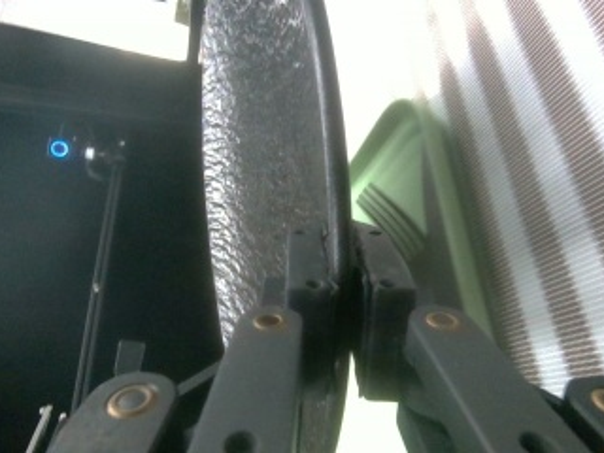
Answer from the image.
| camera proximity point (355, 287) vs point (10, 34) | point (355, 287) |
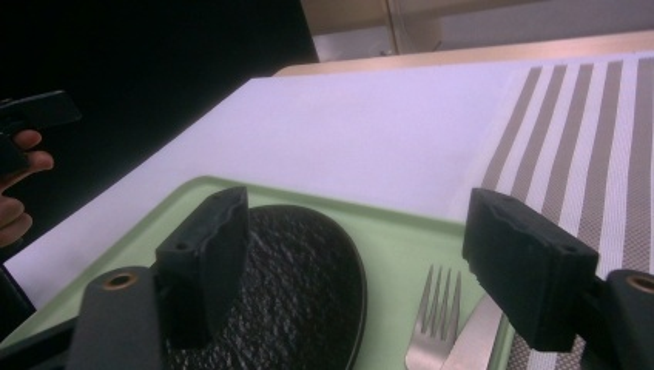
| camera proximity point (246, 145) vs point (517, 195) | point (517, 195) |
